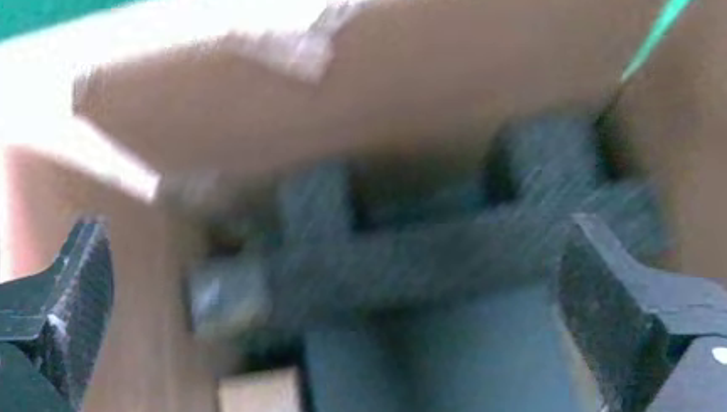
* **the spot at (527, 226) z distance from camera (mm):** 391
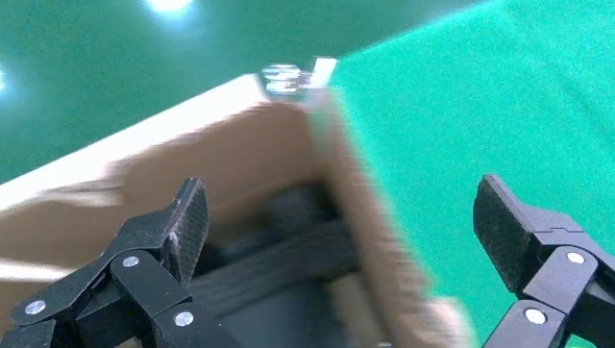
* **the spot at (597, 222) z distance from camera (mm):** 424
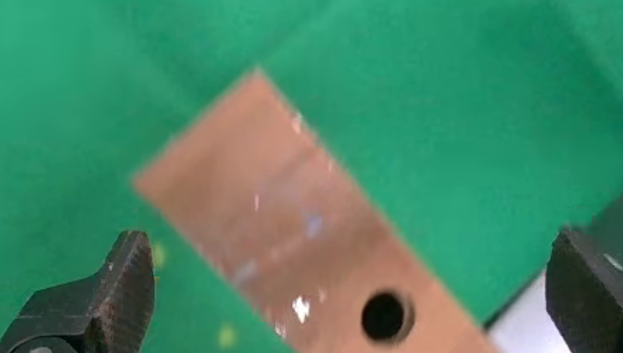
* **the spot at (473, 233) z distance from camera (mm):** 491
